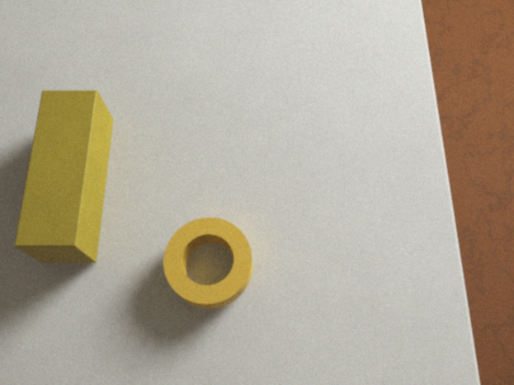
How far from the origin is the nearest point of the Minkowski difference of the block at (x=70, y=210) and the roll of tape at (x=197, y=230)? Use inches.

2

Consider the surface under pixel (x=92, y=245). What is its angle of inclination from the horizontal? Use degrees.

90

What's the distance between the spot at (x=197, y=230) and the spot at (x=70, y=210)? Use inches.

3

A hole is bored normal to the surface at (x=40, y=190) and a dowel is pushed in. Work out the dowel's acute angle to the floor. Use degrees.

90

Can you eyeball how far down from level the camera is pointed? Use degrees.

69

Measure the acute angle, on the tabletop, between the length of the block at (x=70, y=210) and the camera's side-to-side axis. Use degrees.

90

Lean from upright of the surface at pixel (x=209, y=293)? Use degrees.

90

